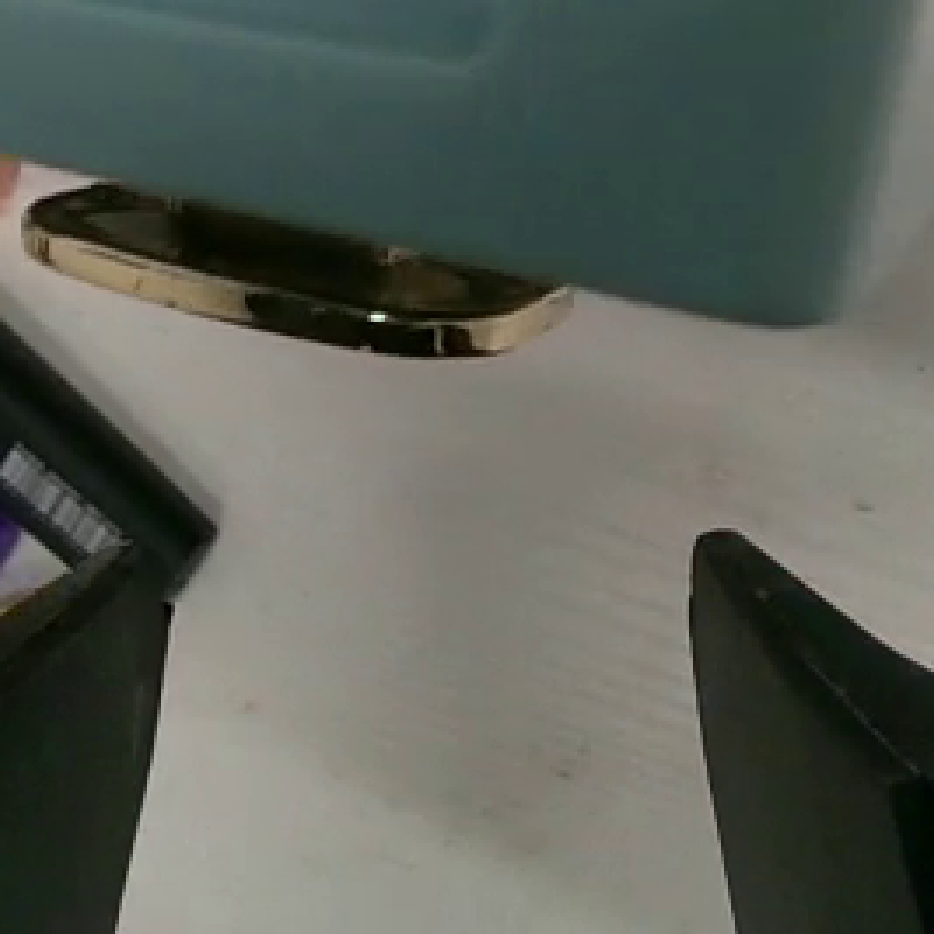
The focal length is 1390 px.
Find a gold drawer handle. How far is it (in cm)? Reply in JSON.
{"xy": [299, 278], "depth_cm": 9.5}
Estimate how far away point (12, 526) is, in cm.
26.2
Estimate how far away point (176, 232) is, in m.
0.102
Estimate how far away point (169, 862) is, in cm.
27.5
